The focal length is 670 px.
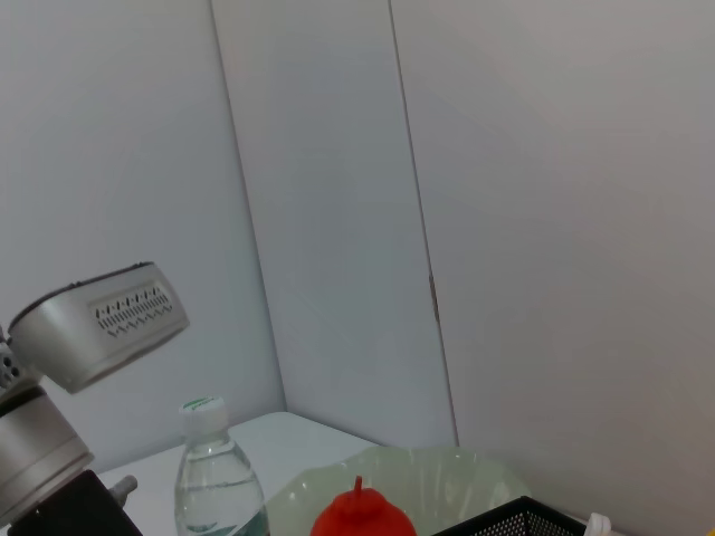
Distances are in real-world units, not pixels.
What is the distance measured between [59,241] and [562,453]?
0.639 meters

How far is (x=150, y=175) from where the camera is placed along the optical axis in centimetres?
90.7

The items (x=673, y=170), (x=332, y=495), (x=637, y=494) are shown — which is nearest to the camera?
(x=673, y=170)

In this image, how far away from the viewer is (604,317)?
506mm

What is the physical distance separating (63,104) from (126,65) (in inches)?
3.82

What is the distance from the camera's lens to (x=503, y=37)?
527mm

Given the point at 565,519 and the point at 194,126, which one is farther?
the point at 194,126

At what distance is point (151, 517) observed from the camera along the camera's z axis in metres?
0.714

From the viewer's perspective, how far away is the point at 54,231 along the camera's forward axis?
843 millimetres

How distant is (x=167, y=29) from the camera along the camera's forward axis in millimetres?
911

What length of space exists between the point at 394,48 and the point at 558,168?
0.216 metres

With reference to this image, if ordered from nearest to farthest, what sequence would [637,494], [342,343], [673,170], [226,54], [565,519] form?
[565,519], [673,170], [637,494], [342,343], [226,54]

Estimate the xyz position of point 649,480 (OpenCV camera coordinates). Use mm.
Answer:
(210, 156, 505)

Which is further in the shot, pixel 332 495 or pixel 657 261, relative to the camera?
pixel 332 495

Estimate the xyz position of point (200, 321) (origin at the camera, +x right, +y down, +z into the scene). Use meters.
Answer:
(-0.232, 0.072, 0.954)

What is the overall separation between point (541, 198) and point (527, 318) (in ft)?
0.344

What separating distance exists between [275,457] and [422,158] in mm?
414

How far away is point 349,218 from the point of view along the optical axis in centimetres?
76.5

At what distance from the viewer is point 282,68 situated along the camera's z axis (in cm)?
82.0

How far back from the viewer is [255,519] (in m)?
0.451

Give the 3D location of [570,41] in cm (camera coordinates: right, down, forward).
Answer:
(14.4, -16.0, 47.9)

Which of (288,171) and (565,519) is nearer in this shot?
(565,519)

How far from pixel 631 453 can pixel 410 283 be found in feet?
0.882
